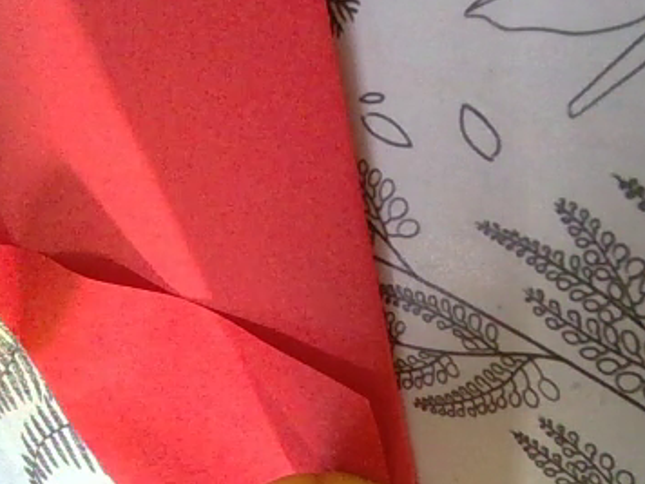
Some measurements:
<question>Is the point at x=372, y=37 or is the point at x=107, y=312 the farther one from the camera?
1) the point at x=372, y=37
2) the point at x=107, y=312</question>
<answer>2</answer>
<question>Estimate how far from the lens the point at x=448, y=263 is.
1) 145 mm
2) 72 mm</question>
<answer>2</answer>
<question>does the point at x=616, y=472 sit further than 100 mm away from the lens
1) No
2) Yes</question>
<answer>1</answer>
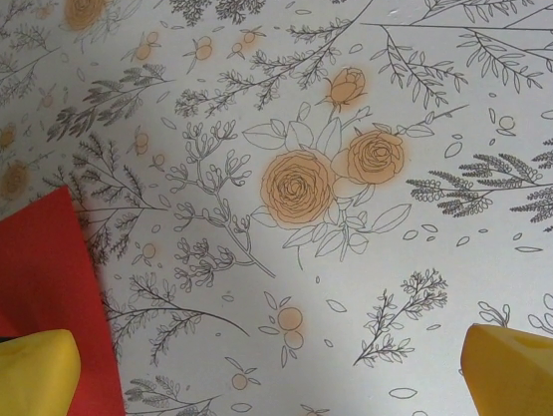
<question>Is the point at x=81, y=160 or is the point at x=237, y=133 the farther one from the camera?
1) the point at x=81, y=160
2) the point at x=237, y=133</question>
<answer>1</answer>
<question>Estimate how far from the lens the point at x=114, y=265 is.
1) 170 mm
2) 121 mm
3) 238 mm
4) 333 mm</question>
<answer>3</answer>
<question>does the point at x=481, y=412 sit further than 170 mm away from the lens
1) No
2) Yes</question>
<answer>1</answer>
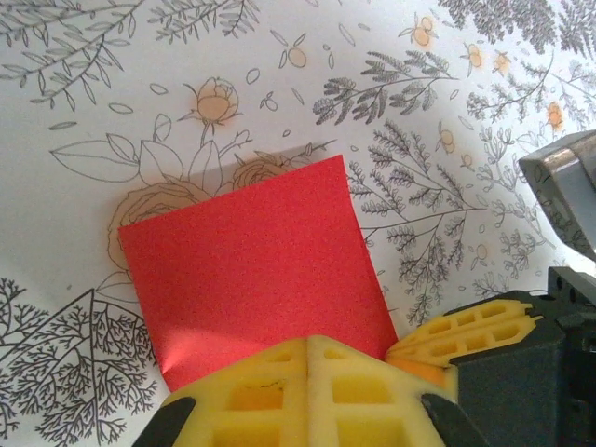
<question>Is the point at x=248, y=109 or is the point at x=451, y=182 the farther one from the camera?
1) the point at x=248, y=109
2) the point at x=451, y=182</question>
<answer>2</answer>
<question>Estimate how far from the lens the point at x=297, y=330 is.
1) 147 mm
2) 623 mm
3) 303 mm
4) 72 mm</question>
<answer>1</answer>
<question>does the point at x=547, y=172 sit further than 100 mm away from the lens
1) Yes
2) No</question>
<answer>1</answer>
